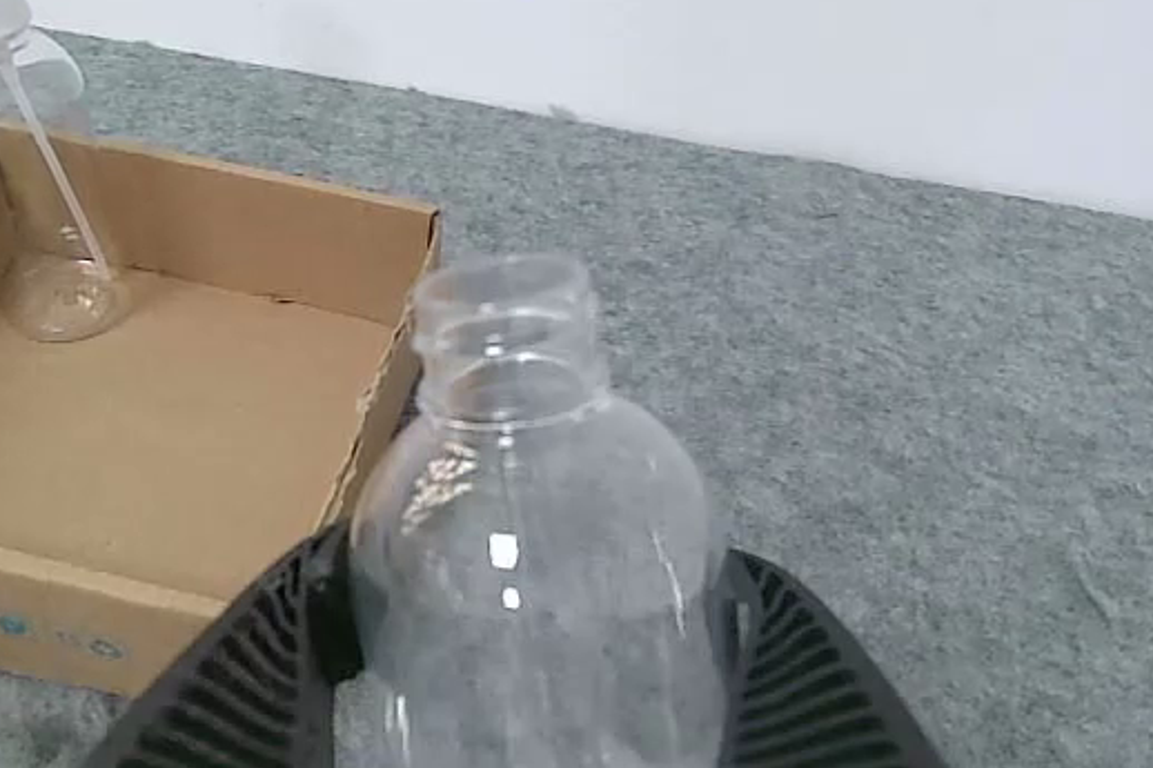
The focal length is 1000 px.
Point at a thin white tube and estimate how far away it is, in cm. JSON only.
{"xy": [3, 56], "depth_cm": 27.3}
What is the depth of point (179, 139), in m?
0.428
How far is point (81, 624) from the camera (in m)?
0.231
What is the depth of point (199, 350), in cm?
34.1
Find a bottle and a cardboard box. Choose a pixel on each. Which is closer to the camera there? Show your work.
Bottle: pixel (537, 557), depth: about 11.2 cm
Cardboard box: pixel (47, 508), depth: about 29.0 cm
Depths: 11.2 < 29.0
Answer: bottle
